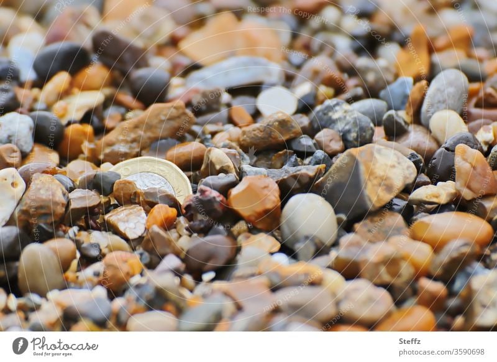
How much distance separates the camera from the pebble at (365,179)? -> The pebble at (365,179) sits about 22.2 centimeters away.
Find the distance between the smooth round stone at (308,219) and the camera. -> Roughly 21.5 centimeters from the viewpoint.
What is the distance between the coin at (155,175) and the large pebble at (445,94), measured point to point? -> My estimate is 9.3 centimeters.
Is point (94,102) further back in the scene than the flat oval stone at (451,229)? -> yes
What is the distance between the camera and the coin? -> I'd say 23.3 centimeters.
